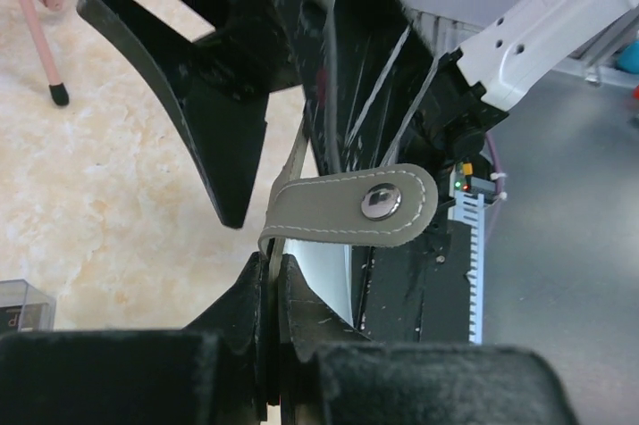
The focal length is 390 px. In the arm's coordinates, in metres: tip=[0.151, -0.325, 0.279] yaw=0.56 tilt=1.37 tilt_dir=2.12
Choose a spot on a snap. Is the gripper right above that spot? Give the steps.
Snap: pixel (380, 201)
Where the gripper would land: (272, 264)
Offset right in the picture ≈ 0.020 m
Offset up in the picture ≈ -0.009 m, ignoring height (the point only appears above the landing spot because of the viewpoint)
Picture right, in the arm's axes = (cos(yaw), sin(yaw)) = (cos(0.56), sin(0.56)) = (0.847, 0.531)
Picture up, in the arm's axes = (-sin(yaw), cos(yaw)) = (-0.531, 0.847)
Move = offset right × picture right + offset up × picture up = 0.020 × (0.847, 0.531) + (-0.009) × (-0.531, 0.847) = (0.022, 0.003) m
Goal = tip + move = (0.151, -0.325) + (0.022, 0.003) = (0.173, -0.322) m
Distance to move = √(0.022² + 0.003²) = 0.022 m
Lined up (within 0.02 m)? 0.022 ≥ 0.02, so no
